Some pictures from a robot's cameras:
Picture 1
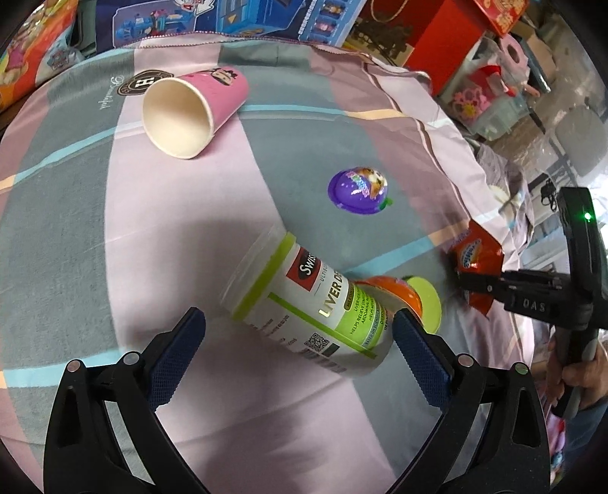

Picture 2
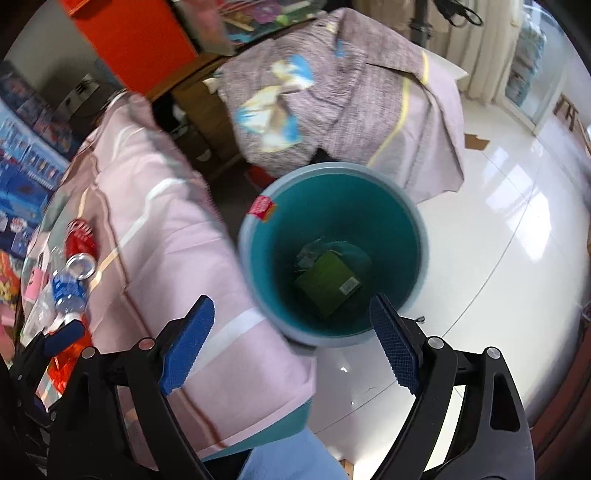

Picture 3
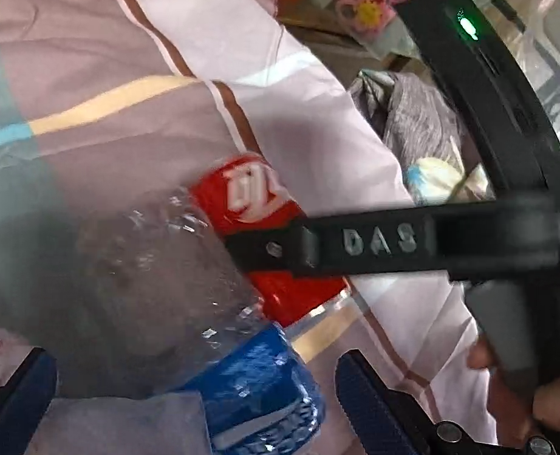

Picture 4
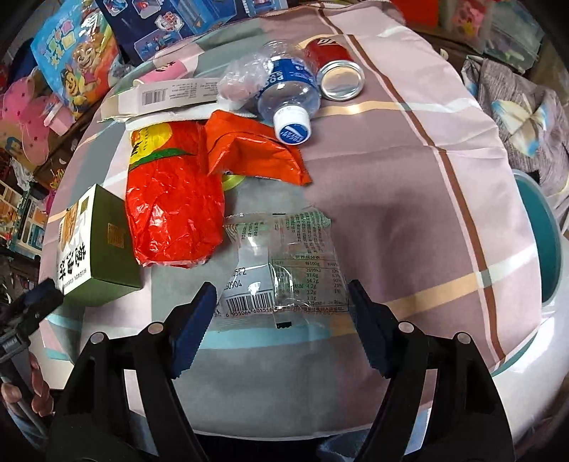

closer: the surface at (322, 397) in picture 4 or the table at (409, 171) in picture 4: The surface at (322, 397) in picture 4
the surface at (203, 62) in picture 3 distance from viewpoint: 293 millimeters
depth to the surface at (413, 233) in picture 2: 250 millimeters
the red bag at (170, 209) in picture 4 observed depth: 127 millimeters
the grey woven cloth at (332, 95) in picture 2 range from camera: 268 millimeters
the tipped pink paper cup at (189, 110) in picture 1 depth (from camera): 164 millimeters
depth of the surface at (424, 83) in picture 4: 198 millimeters
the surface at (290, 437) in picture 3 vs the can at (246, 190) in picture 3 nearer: The surface at (290, 437) in picture 3
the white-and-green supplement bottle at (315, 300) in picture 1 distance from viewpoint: 102 millimeters
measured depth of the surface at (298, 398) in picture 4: 118 millimeters
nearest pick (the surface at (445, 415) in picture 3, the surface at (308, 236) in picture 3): The surface at (308, 236) in picture 3
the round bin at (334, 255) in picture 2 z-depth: 443 millimeters
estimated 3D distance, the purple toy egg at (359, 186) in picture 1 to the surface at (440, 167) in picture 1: 230 millimeters
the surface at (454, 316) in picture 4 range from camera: 117 millimeters
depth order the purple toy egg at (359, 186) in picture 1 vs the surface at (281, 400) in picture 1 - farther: The purple toy egg at (359, 186) in picture 1
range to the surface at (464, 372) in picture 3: 272 millimeters
